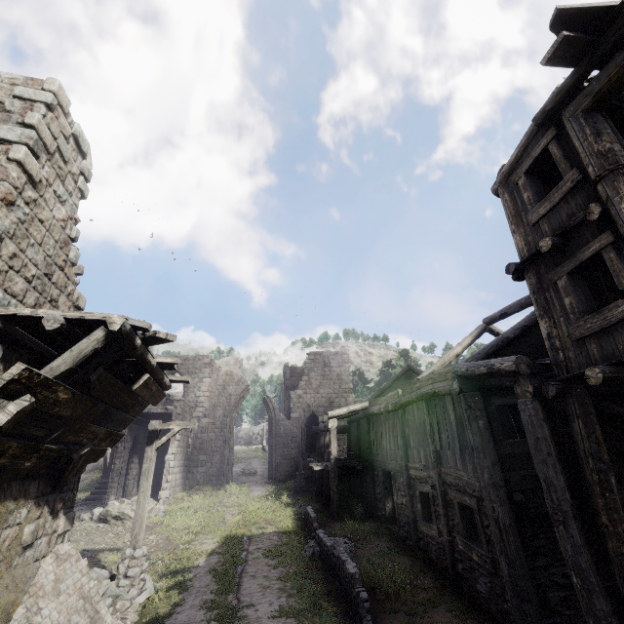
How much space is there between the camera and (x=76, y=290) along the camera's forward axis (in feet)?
25.4

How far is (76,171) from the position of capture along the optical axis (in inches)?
294

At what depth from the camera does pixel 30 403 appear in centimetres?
428

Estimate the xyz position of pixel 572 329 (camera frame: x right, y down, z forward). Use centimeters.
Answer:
(510, 33, 610)

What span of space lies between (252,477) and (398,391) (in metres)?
19.3

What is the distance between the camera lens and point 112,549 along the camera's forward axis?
12734 mm

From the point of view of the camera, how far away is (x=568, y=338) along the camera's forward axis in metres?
6.25

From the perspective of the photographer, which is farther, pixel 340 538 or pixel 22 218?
pixel 340 538

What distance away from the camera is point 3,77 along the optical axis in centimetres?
623

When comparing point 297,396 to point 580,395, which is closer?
point 580,395

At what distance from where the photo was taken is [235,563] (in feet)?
34.1

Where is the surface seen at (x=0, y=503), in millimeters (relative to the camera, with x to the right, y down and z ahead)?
(-5503, 3385, 5512)

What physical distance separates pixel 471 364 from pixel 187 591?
33.1 ft

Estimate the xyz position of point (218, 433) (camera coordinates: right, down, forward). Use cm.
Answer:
(-788, 1027, 2639)

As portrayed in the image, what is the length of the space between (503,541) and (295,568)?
6.40 metres

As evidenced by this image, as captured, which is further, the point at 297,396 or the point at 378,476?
the point at 297,396

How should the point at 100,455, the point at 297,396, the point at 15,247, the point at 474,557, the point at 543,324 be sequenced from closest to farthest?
1. the point at 15,247
2. the point at 543,324
3. the point at 474,557
4. the point at 100,455
5. the point at 297,396

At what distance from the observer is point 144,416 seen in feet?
75.8

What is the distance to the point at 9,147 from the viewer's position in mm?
5590

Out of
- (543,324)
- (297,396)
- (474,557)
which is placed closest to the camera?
(543,324)

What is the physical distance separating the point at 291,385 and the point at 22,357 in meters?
29.9

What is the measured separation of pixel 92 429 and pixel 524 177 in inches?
462

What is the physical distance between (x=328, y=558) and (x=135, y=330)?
32.1 feet
